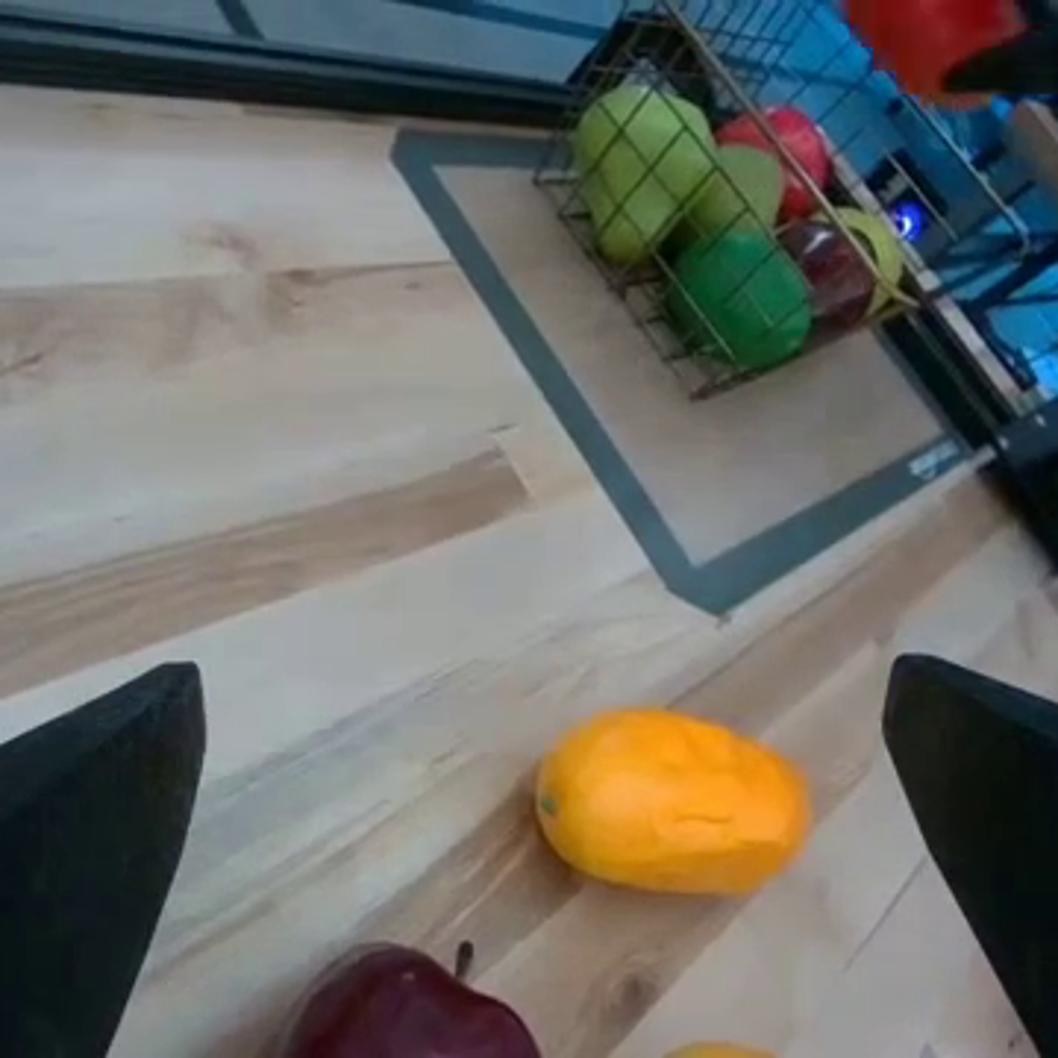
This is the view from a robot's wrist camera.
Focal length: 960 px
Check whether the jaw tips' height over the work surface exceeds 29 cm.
No
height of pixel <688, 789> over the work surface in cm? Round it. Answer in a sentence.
It's 5 cm up.
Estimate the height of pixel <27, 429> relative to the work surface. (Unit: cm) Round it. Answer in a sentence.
It's 0 cm up.
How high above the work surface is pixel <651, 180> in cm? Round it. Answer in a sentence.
It's 6 cm up.
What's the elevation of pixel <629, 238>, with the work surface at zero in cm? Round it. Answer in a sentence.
It's 3 cm up.
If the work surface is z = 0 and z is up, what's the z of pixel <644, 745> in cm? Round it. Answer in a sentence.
It's 4 cm up.
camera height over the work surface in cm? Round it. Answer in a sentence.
It's 26 cm up.
